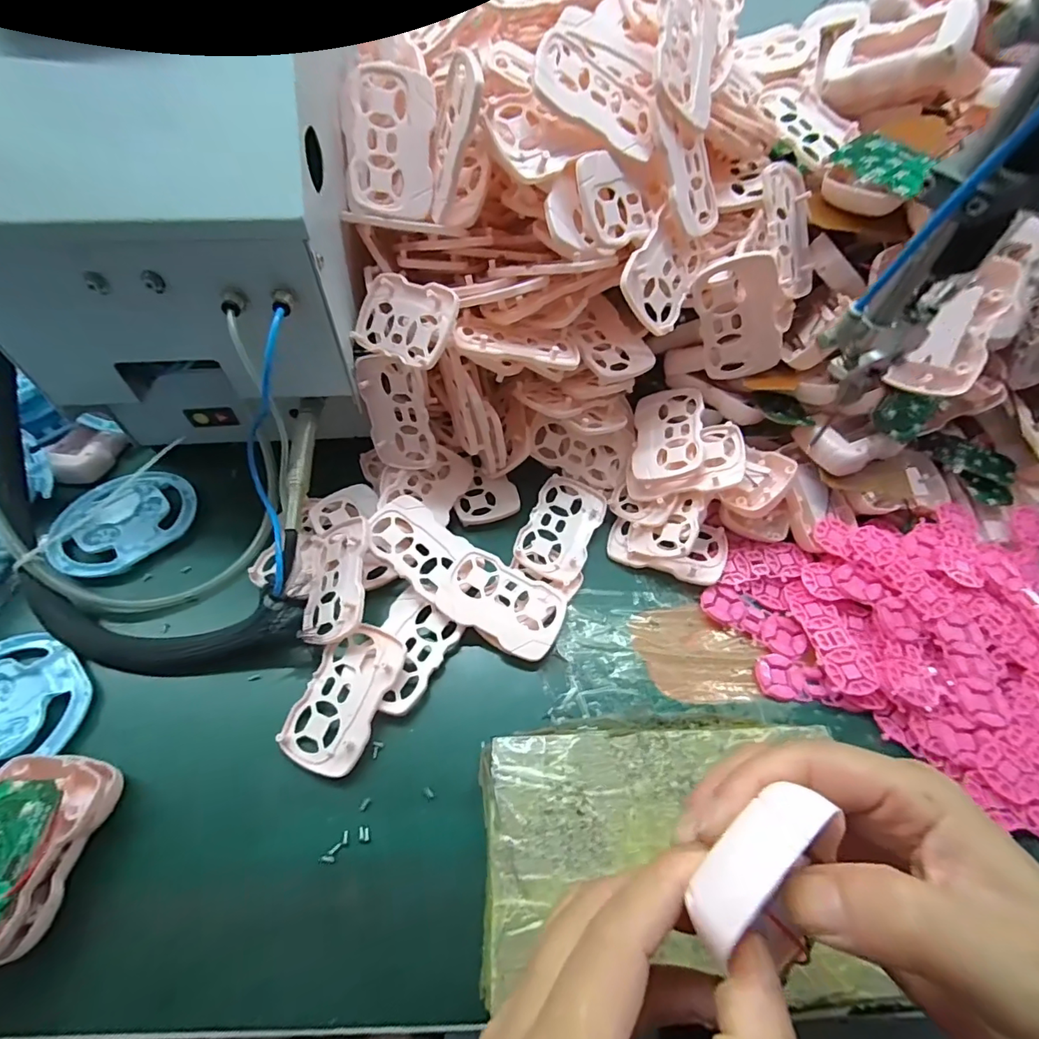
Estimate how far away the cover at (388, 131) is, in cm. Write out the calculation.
Edge pixels: (390, 61), (383, 217)
Real size ≈ 10.5 cm
Size in the image = √((390 - 383)² + (217 - 61)²) = 156 px
Focal length ≈ 490 px
Depth = focal length × real size / size in the image = 490 × 10.5 / 156 = 33.0 cm
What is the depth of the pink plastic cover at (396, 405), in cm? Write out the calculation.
Edge pixels: (388, 357), (405, 469)
Real size ≈ 8.6 cm
Size in the image = √((405 - 388)² + (469 - 357)²) = 113 px
Depth = focal length × real size / size in the image = 490 × 8.6 / 113 = 37.3 cm
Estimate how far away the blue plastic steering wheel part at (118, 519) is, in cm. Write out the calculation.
Edge pixels: (52, 567), (188, 482)
Real size ≈ 13.2 cm
Size in the image = √((188 - 52)² + (567 - 482)²) = 160 px
Depth = focal length × real size / size in the image = 490 × 13.2 / 160 = 40.4 cm
